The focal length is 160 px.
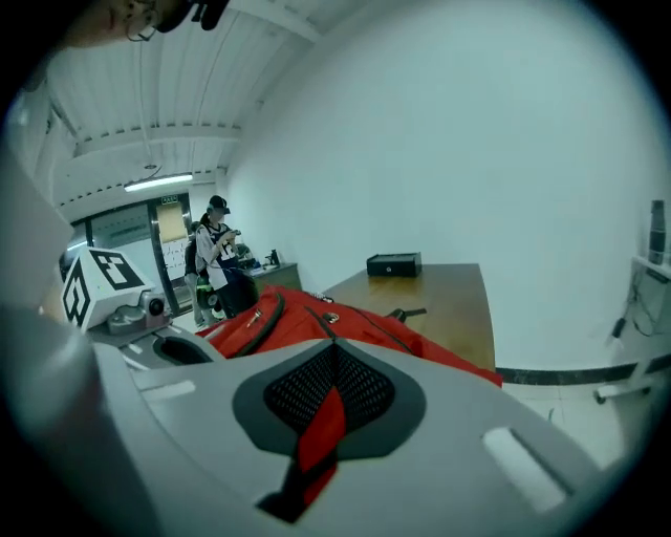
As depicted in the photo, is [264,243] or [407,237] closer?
[407,237]

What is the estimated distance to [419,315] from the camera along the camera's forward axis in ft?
1.235

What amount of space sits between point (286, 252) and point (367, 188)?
44.37 inches

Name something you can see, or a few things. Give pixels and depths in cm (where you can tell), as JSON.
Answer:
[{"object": "person", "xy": [215, 266], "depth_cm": 129.7}, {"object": "bag", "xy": [321, 430]}]

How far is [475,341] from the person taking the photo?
0.236 meters

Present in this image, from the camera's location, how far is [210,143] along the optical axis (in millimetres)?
1806

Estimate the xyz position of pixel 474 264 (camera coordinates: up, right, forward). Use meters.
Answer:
(0.006, 0.625, 0.591)

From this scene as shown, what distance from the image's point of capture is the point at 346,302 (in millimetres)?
544

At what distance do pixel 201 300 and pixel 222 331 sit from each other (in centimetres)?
168.5

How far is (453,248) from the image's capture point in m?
0.665

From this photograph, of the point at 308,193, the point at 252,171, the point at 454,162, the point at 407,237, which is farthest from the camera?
the point at 252,171

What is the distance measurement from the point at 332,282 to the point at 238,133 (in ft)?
8.655

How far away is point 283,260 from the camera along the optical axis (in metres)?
1.781

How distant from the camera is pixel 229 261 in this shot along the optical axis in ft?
4.551

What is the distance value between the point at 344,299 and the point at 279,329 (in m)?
0.348

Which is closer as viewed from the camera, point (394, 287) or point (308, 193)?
point (394, 287)

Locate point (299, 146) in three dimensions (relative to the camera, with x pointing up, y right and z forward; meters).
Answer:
(1.002, -0.314, 1.125)

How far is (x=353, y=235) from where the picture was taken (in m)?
1.041
